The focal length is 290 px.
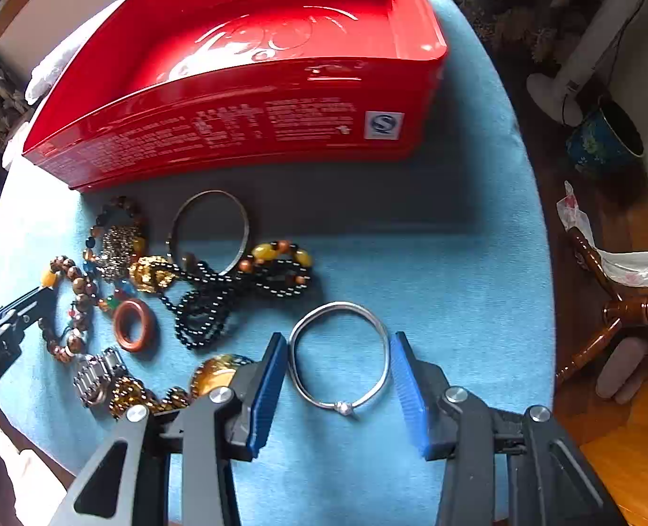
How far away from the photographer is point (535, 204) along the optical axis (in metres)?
0.130

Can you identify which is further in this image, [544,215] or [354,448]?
[544,215]

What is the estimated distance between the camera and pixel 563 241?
2.022ft

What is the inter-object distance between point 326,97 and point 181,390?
0.146m

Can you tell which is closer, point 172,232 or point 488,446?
point 488,446

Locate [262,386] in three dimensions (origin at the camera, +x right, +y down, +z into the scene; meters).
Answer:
(-0.020, 0.040, 0.086)

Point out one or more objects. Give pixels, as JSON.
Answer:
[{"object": "silver bangle", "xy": [338, 358]}]

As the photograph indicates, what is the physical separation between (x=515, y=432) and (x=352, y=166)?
0.441 feet

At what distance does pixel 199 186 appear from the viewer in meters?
0.149

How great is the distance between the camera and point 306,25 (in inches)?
6.89

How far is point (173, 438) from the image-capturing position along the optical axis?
0.209 ft

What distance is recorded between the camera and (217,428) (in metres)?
0.066

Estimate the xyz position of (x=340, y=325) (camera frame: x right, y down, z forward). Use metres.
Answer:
(0.007, 0.028, 0.126)

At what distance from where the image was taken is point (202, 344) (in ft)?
0.415

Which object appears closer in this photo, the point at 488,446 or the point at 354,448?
the point at 488,446

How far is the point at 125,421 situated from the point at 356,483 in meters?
0.104

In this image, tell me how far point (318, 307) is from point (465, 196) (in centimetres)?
9.2

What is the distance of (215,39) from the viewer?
0.182 m
